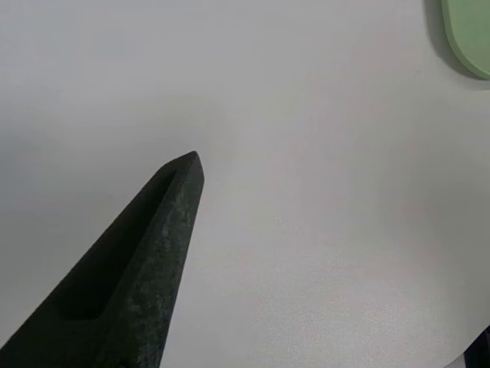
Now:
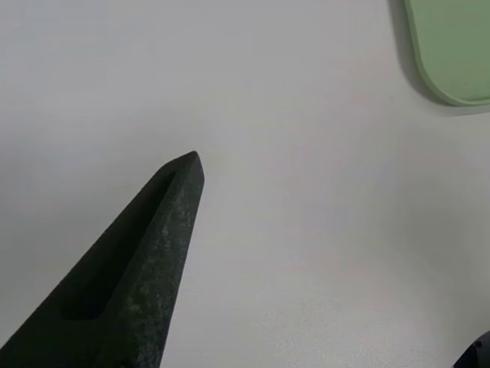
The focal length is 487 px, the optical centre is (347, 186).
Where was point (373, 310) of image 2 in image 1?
[387, 288]
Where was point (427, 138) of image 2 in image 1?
[451, 112]
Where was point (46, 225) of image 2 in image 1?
[50, 184]
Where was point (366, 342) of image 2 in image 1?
[379, 321]
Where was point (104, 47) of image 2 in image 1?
out of view
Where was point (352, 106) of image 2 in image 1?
[375, 74]
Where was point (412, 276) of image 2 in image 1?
[429, 255]
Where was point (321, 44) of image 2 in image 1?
[345, 7]
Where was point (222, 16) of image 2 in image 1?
out of view
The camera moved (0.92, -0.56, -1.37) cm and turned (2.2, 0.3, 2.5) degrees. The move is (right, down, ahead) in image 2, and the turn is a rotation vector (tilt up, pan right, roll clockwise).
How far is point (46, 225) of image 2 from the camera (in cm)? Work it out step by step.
Match in image 1: (50, 184)
Lens distortion: small
With the camera's turn undone = (50, 184) rotated by (-2.2, -0.3, -2.5) degrees = (47, 216)
Disparity in y = 216 - 225 = -9 px, too small to triangulate
Estimated depth ≈ 24.5 cm
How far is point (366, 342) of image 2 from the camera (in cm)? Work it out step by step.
Match in image 1: (379, 321)
Lens distortion: small
With the camera's turn undone = (379, 321) rotated by (-2.2, -0.3, -2.5) degrees = (383, 340)
Disparity in x = 383 - 366 = 17 px
Pixels from centre = 383 - 347 = 36 px
Depth = (focal length · move right - pixels from centre · move ahead) / disparity = (487 · 0.92 - 36 · (-1.37)) / 17 = (448.04 - (-49.32)) / 17 = 497.36 / 17 = 29.3 cm
